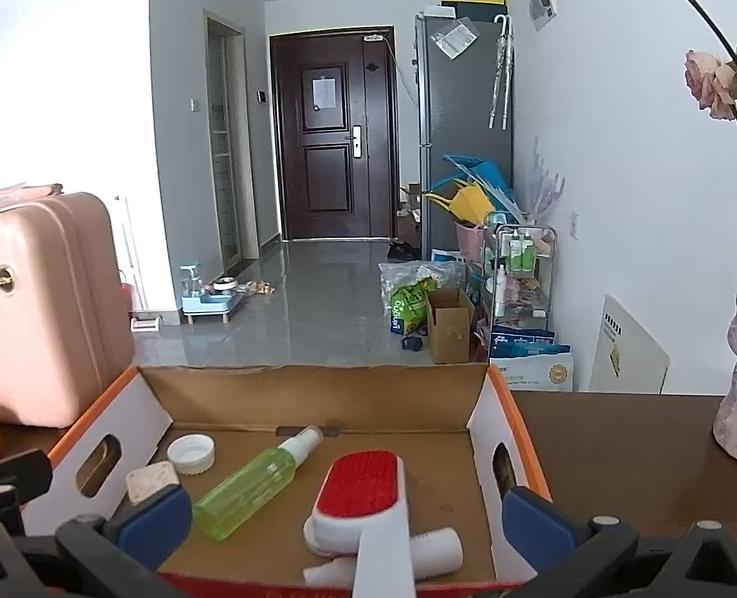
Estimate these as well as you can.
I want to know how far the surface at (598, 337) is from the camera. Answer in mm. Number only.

1347

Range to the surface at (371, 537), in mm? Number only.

214

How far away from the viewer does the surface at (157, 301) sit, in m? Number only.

2.760

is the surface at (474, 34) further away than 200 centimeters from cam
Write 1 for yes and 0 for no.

1

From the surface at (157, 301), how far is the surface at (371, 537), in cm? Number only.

286.0

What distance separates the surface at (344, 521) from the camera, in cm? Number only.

23.7

